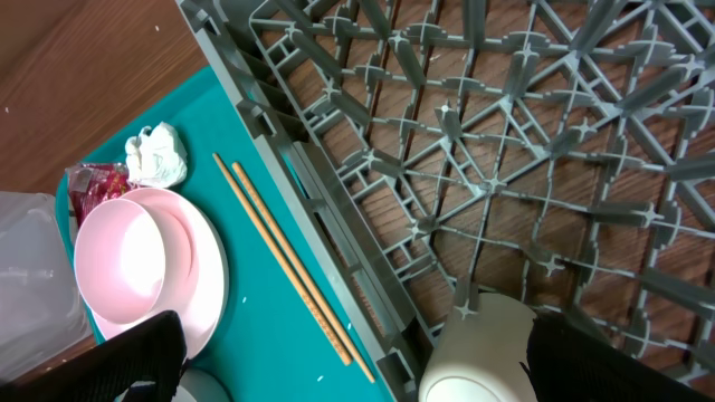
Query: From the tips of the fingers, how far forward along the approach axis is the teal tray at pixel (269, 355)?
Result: 18.2 centimetres
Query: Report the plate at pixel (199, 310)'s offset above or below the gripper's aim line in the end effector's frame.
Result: down by 18.4 centimetres
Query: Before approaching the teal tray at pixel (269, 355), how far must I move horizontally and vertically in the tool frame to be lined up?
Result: left by 8.3 centimetres, down by 21.1 centimetres
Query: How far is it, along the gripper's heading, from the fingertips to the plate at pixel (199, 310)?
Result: 21.3 centimetres
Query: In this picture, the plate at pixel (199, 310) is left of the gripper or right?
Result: left
